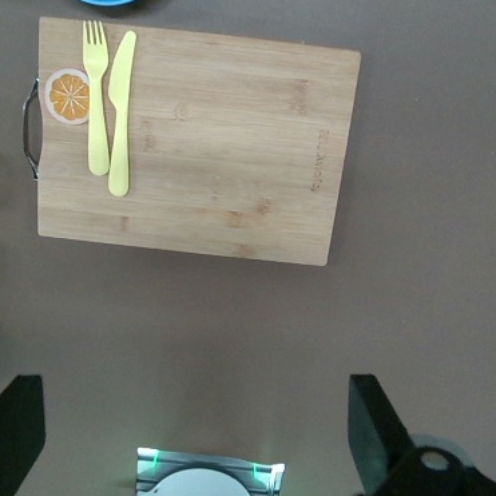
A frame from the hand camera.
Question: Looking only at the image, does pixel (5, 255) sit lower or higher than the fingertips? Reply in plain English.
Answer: In the image, pixel (5, 255) appears higher than the fingertips.

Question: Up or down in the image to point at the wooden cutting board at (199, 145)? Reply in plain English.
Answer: Up.

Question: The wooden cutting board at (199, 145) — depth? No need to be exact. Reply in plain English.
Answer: The camera is 0.55 m from the wooden cutting board at (199, 145).

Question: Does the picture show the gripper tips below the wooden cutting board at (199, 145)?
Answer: Yes.

